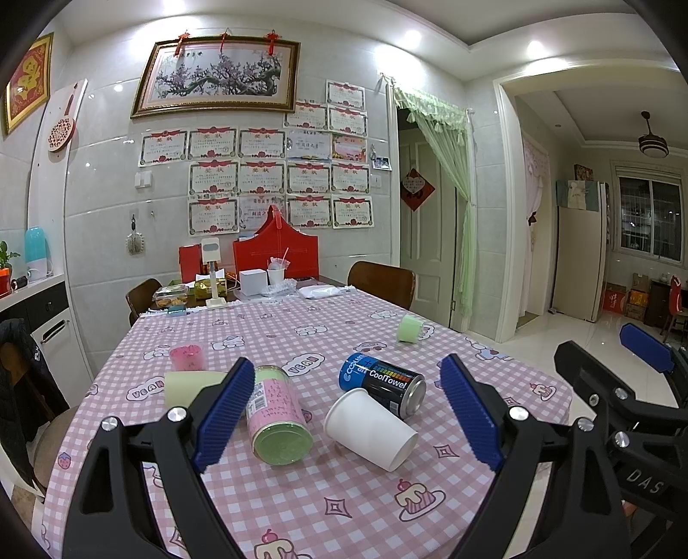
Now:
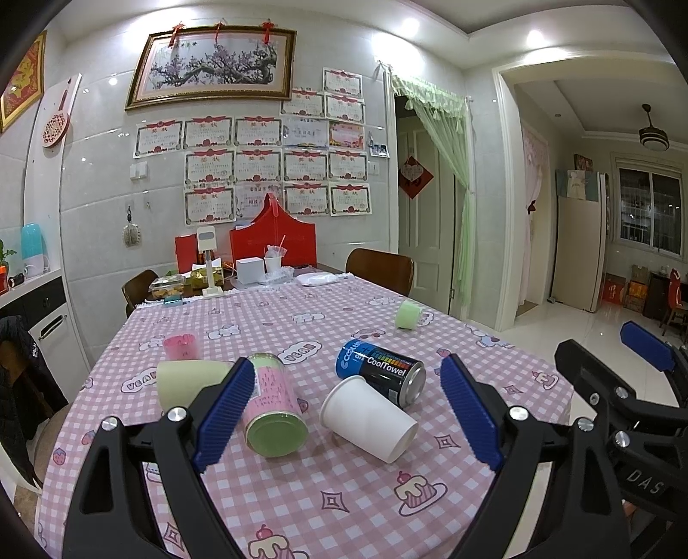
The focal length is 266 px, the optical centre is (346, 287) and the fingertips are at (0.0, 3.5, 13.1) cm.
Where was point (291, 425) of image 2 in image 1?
[296, 435]
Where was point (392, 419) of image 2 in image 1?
[393, 430]
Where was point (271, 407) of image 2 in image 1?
[277, 417]
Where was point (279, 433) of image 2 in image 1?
[284, 443]
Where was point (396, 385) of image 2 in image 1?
[397, 397]
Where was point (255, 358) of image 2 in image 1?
[260, 369]
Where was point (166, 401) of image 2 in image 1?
[169, 406]
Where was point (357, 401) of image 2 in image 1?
[359, 413]
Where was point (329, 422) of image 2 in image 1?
[333, 432]
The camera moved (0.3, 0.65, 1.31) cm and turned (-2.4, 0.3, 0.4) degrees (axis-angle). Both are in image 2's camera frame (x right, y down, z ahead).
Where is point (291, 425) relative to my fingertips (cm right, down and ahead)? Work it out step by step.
Match in image 1: (296, 435)
Lens distortion: too large to triangulate
Depth by eye ≈ 23.1 cm
Right of the camera ≈ -5.4 cm
Down from the camera ≈ 13.5 cm
Offset = (right, down, depth) - fingertips = (-5.4, 13.5, 23.1) - (0.0, 3.5, 13.1) = (-5.4, 10.0, 10.0) cm
Would the fingertips close on that exact spot? no
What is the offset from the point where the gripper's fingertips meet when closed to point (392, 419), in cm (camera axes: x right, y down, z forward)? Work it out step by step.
Match in image 1: (393, 430)
Lens distortion: too large to triangulate
Depth by eye ≈ 23.1 cm
Right of the camera ≈ 4.4 cm
Down from the camera ≈ 12.7 cm
Offset = (right, down, depth) - fingertips = (4.4, 12.7, 23.1) - (0.0, 3.5, 13.1) = (4.4, 9.2, 10.0) cm
Would the fingertips close on that exact spot? no
